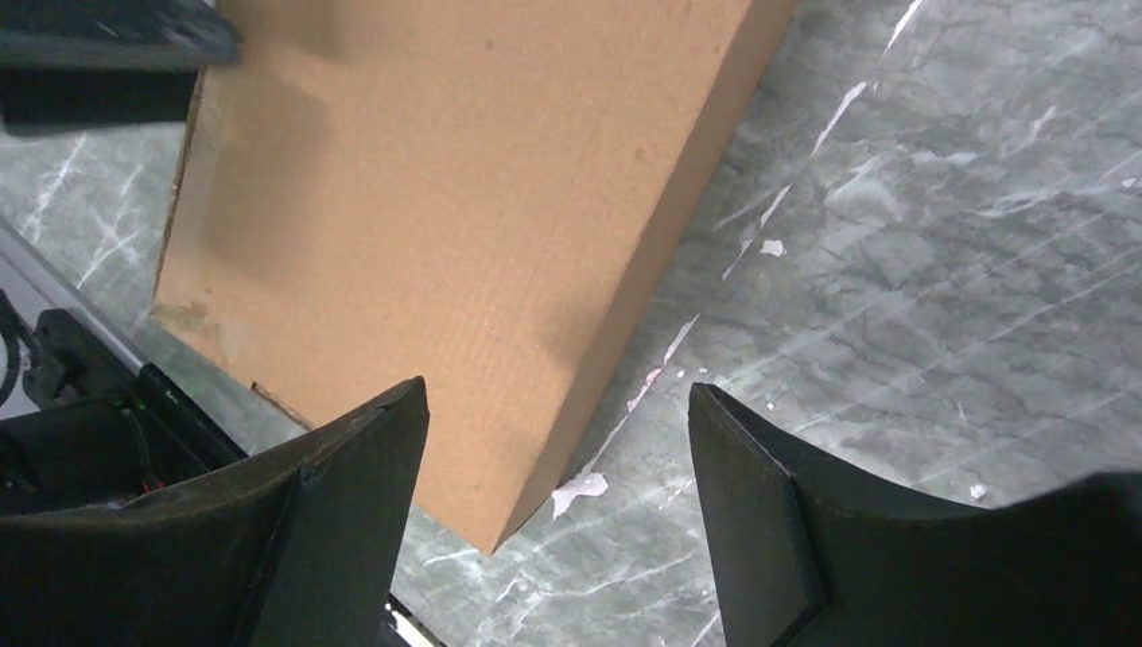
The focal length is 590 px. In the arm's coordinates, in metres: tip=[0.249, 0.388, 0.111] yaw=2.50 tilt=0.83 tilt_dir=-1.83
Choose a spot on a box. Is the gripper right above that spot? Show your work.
Box: at (450, 154)
Where the gripper would land: (659, 341)
Gap right in the image ≈ -0.052 m
Gap up in the image ≈ 0.067 m
Image right, in the arm's axes = (cos(yaw), sin(yaw)) = (cos(2.50), sin(2.50)) = (-0.801, 0.598)
Image up, in the arm's axes = (-sin(yaw), cos(yaw)) = (-0.598, -0.801)
Move = gap right × image right + gap up × image up = -0.052 × (-0.801, 0.598) + 0.067 × (-0.598, -0.801) = (0.002, -0.085) m
Goal = tip + move = (0.249, 0.388) + (0.002, -0.085) = (0.251, 0.303) m
Distance to move = √(0.002² + (-0.085)²) = 0.085 m
Lined up (within 0.02 m)? 0.085 ≥ 0.02, so no
